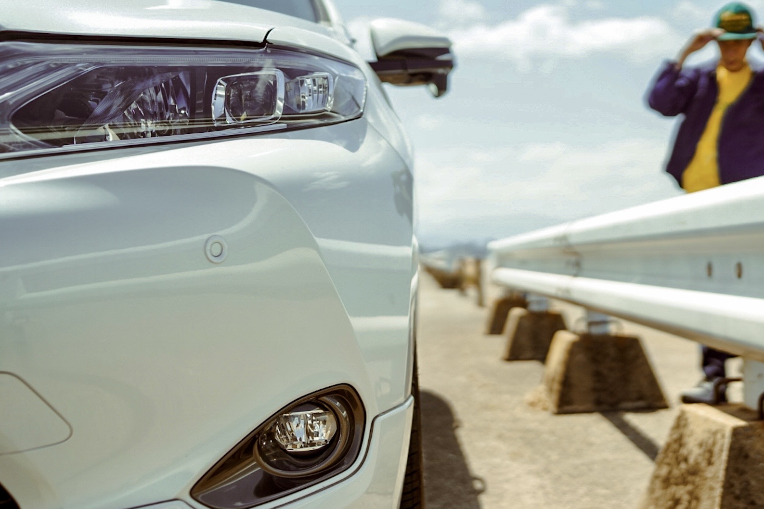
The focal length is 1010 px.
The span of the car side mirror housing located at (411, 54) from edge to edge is 0.2 meters.
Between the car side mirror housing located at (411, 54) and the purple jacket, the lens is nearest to the car side mirror housing.
